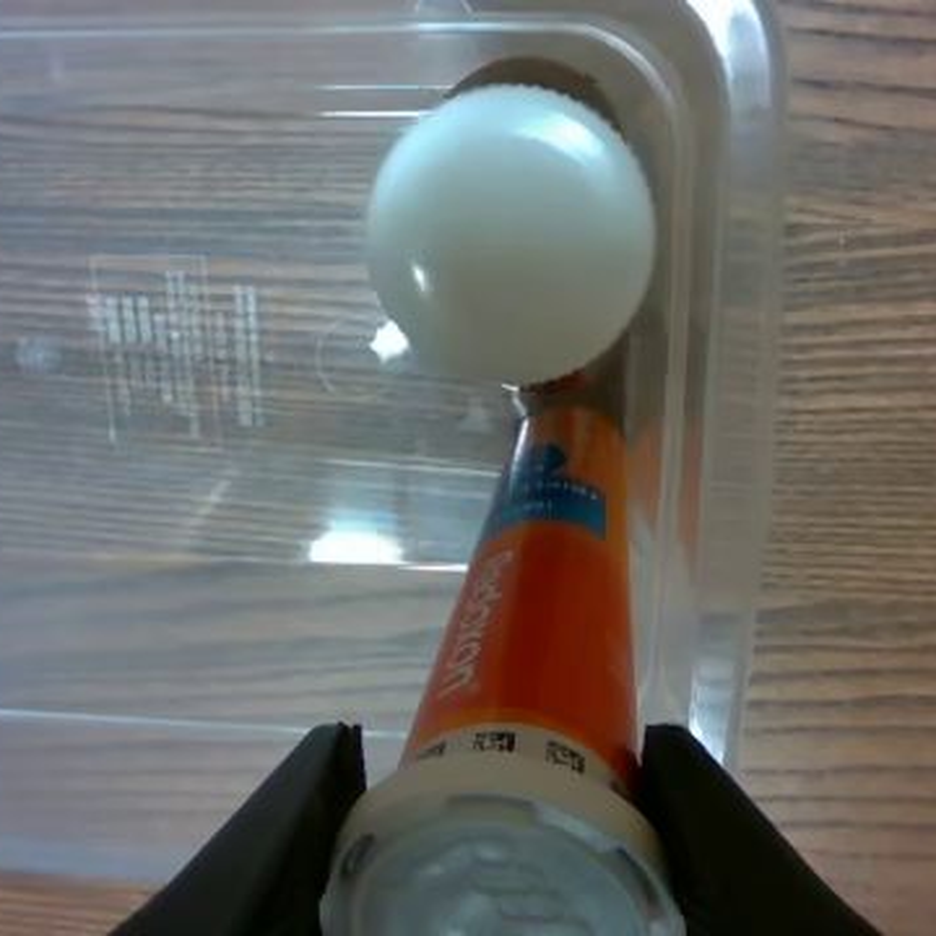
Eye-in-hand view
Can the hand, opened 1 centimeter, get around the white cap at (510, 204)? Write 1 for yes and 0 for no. 0
